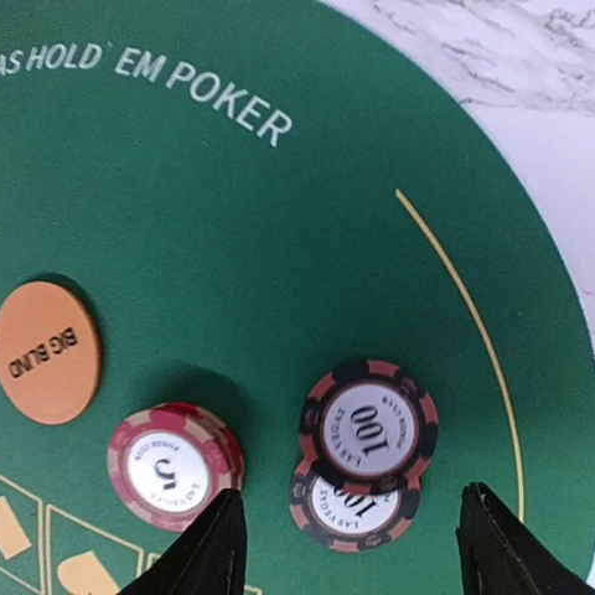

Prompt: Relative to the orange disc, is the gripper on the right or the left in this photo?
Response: right

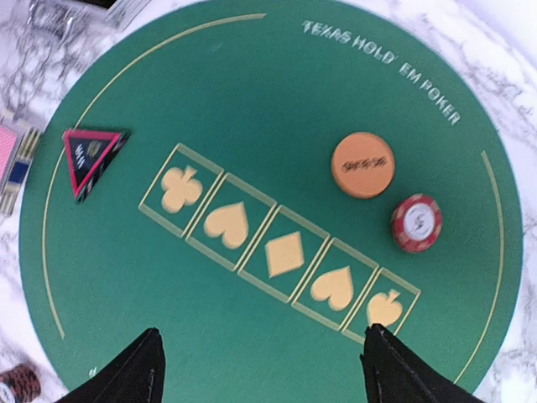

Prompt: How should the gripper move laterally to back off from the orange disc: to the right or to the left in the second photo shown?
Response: left

